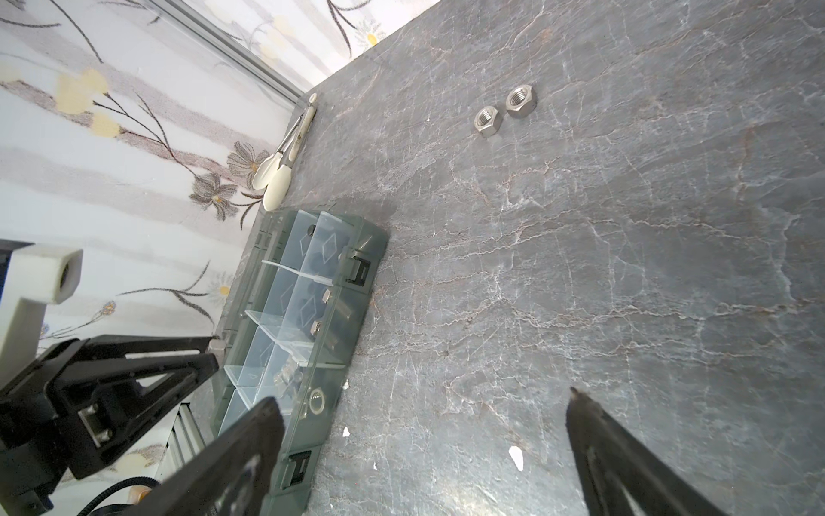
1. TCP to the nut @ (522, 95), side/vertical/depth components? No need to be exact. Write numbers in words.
Nine centimetres to the right, then eight centimetres up, then twenty-three centimetres forward.
